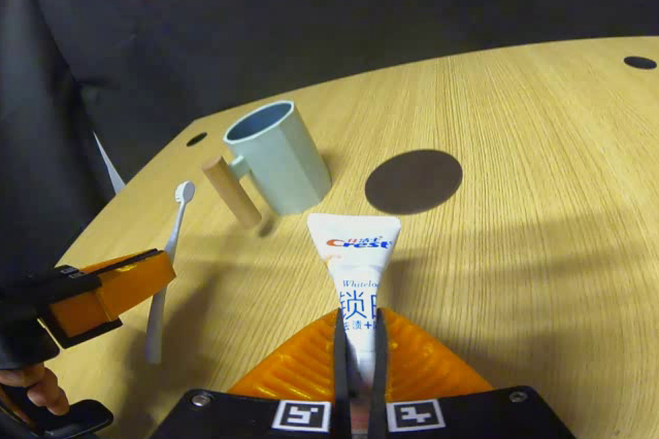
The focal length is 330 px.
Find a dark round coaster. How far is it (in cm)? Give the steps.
Pixel: (414, 180)
Edges: (367, 195), (461, 168)
Size in the image = √((461 − 367)² + (195 − 168)²) = 98 px
Physical size ≈ 9.4 cm
Depth = focal length × physical size ÷ size in the image = 330 × 9.4 ÷ 98 = 31.7 cm
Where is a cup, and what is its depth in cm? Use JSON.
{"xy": [271, 144], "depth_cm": 27.8}
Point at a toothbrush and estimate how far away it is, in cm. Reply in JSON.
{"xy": [152, 330], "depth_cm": 18.5}
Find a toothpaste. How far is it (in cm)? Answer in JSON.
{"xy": [354, 237], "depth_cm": 16.6}
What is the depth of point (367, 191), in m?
0.317
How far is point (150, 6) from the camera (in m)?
0.539
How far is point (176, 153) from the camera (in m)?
0.644
